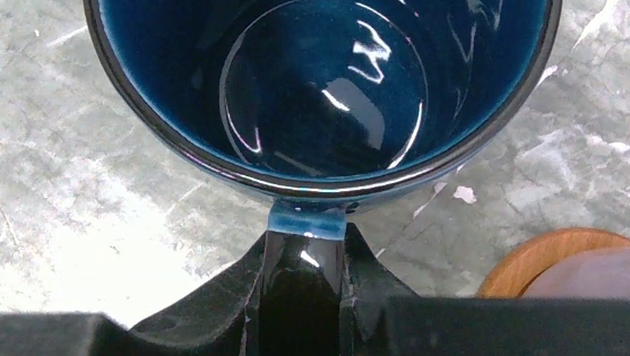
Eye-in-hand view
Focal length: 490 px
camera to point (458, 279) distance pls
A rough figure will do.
Approx. 0.19 metres
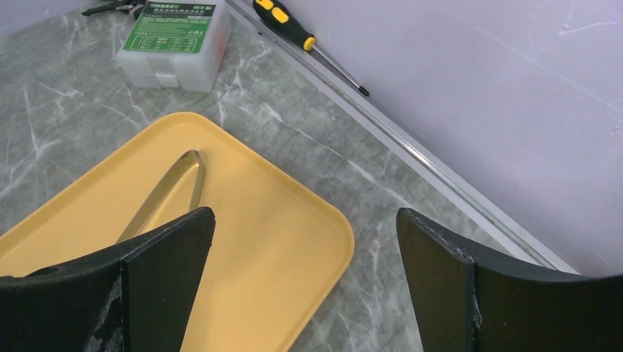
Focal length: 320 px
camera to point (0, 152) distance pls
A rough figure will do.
Approx. 0.29 metres
